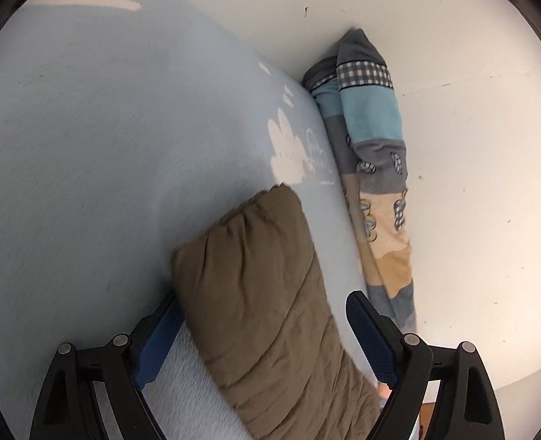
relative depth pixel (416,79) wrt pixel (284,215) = 499 mm
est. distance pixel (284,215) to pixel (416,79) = 984 mm
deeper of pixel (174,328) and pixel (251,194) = Pixel (251,194)
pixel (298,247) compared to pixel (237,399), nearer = Pixel (237,399)
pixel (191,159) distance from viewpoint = 136 mm
